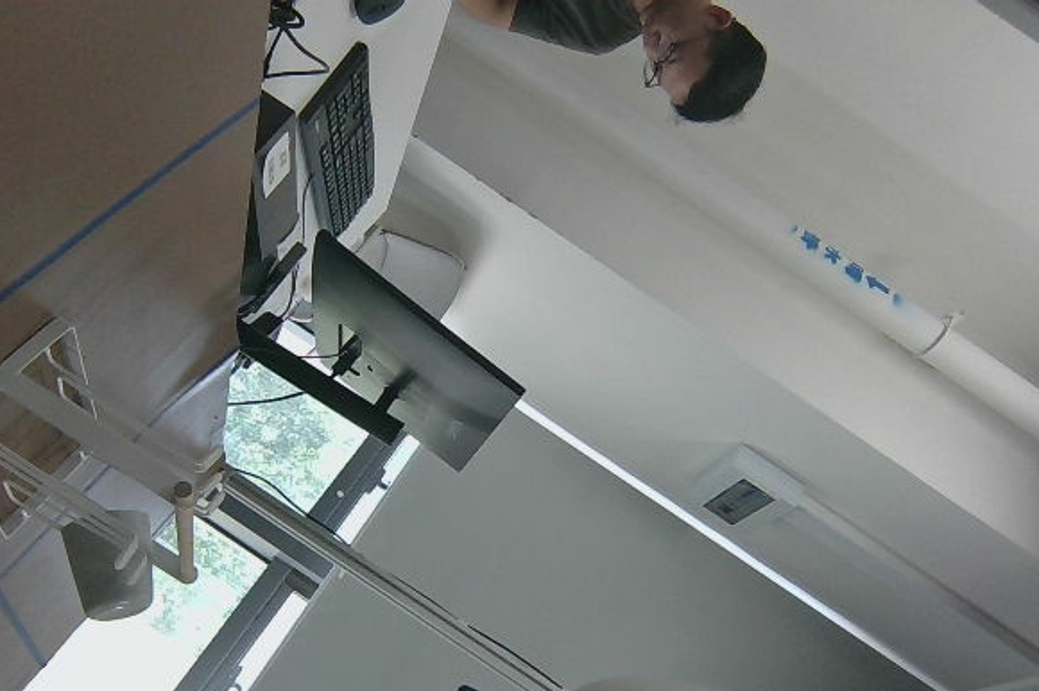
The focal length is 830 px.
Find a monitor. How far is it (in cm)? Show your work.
Location: (396, 357)
Edges: (312, 289), (490, 430)
Size in pixels = sqrt((490 - 312)**2 + (430 - 289)**2) = 227 px
Real size ~ 31.0 cm
Distance = focal length * real size / size in pixels = 830 * 31.0 / 227 = 113.3 cm
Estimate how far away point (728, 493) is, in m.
2.662
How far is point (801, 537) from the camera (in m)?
2.709
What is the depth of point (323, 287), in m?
1.098
